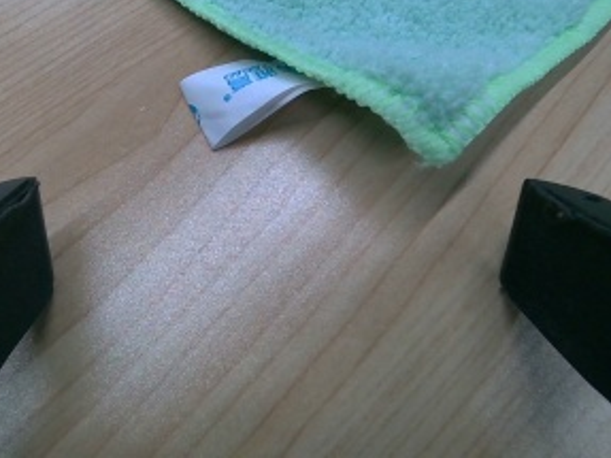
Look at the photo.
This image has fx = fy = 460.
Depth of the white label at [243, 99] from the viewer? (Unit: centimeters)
10.8 centimeters

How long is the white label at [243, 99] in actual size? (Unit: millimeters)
26 millimeters

